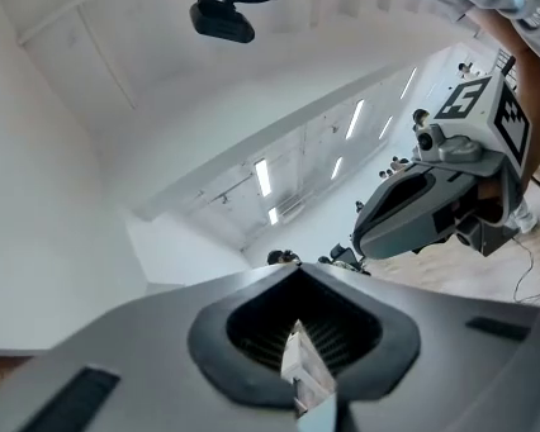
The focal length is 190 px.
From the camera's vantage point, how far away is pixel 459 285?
1.41m

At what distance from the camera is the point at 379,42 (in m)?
1.73

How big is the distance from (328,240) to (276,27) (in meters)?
5.07

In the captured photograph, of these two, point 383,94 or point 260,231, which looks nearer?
point 383,94

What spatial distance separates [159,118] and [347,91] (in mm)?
1807

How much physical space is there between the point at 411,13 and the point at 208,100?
15.230ft

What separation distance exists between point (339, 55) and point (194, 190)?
214.6 cm

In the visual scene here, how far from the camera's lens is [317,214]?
5.72 meters

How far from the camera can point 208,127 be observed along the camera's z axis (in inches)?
53.75

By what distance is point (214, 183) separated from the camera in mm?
3029

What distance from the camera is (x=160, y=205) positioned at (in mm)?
1329

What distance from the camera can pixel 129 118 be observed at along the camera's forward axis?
1446 mm

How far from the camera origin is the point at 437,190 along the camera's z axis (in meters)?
0.11

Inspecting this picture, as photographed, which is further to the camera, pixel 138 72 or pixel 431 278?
pixel 431 278

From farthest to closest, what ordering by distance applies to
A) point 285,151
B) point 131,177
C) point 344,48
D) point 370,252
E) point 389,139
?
point 389,139, point 285,151, point 344,48, point 131,177, point 370,252

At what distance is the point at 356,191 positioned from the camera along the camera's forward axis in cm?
554.6

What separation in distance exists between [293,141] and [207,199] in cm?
184.1

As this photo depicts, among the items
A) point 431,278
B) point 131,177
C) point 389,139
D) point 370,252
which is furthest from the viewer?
point 389,139

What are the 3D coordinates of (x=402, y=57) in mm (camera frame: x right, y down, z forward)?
(1745, -2066, 1609)

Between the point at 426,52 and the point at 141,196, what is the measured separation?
4.24 meters

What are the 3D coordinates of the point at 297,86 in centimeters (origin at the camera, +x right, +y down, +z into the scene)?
(22.1, -116.1, 145.9)

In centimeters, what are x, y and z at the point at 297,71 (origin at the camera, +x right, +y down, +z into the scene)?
(23.6, -142.6, 154.1)

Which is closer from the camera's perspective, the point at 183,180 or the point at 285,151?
the point at 183,180
